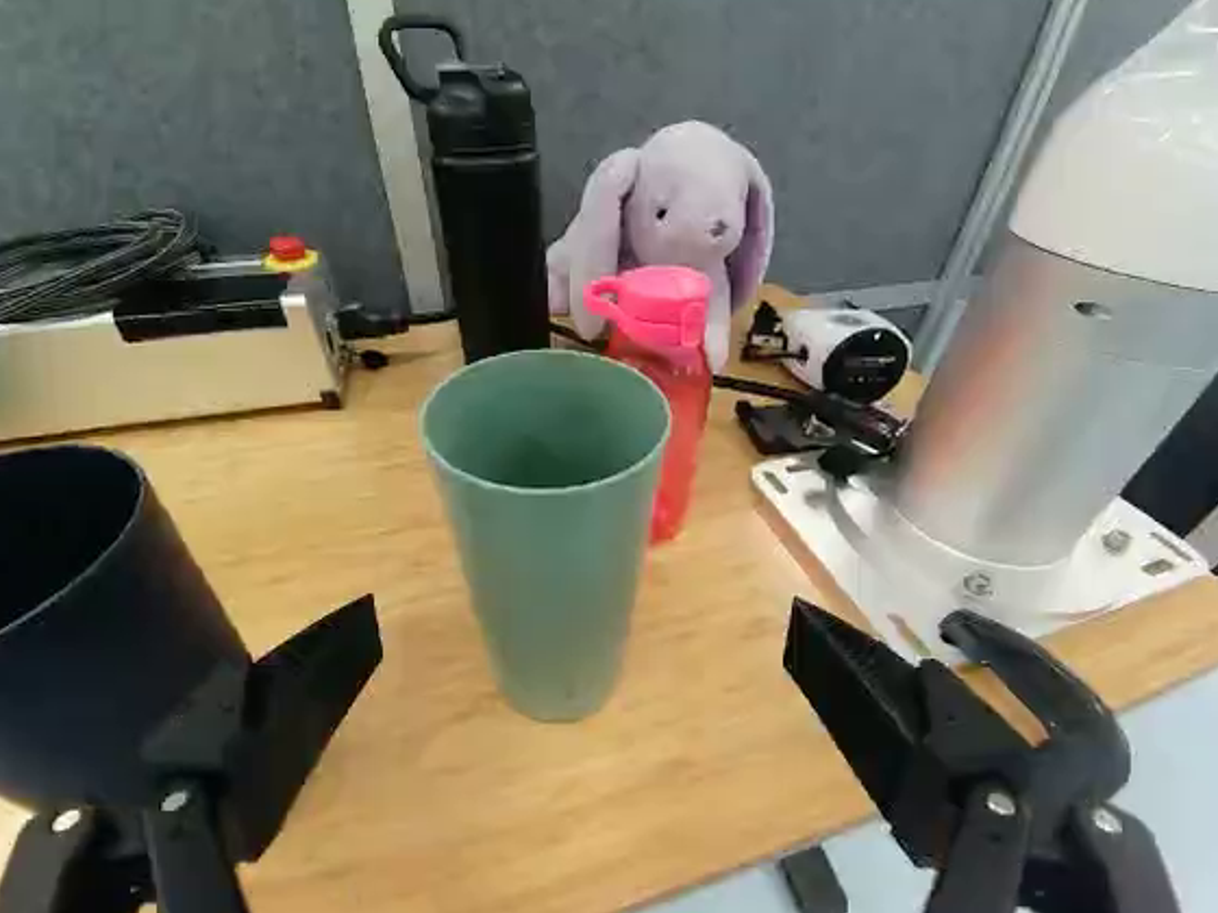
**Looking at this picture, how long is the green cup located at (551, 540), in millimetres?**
151 millimetres

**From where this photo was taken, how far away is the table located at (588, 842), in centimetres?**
22.7 centimetres

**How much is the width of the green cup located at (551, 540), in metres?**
0.072 metres

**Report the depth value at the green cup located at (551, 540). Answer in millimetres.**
164 millimetres

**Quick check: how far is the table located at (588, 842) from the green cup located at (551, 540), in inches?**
6.1 inches

